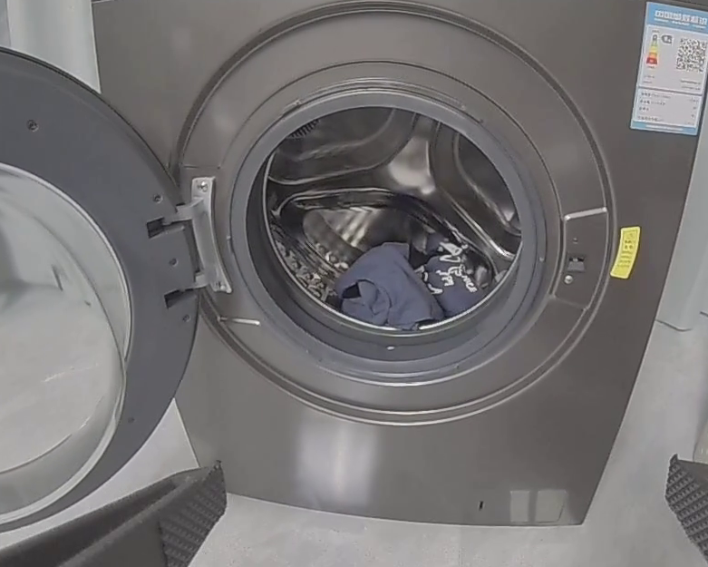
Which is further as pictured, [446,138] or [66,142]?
[446,138]

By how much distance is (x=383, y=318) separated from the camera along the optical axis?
0.601m

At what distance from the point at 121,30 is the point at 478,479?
682 mm

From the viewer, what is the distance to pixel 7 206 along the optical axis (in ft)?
1.150

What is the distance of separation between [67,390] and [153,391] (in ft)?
0.300

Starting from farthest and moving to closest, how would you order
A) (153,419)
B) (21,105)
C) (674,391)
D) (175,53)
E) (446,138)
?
1. (674,391)
2. (446,138)
3. (153,419)
4. (175,53)
5. (21,105)

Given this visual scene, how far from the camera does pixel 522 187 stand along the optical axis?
407 mm

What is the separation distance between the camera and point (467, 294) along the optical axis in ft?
2.429

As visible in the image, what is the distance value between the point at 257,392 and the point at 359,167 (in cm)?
37.2

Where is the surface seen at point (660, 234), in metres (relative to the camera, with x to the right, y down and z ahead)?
(0.295, -0.043, 0.394)

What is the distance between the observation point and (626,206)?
0.389m

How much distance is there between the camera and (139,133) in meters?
0.468

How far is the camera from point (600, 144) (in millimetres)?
368

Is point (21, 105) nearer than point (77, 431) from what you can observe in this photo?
Yes

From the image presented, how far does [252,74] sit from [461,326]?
1.201 feet

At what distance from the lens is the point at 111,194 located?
40.8 cm

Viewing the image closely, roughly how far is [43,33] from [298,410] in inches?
42.03

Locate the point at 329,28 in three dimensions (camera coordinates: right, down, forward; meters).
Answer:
(-0.027, -0.221, 0.380)

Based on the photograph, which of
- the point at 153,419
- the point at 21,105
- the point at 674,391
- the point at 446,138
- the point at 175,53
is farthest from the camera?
the point at 674,391

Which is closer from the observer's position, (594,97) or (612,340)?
(594,97)

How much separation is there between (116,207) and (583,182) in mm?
432

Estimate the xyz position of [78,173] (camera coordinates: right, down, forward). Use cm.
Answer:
(-24.2, -8.9, 38.1)

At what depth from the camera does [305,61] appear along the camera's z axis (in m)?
0.402
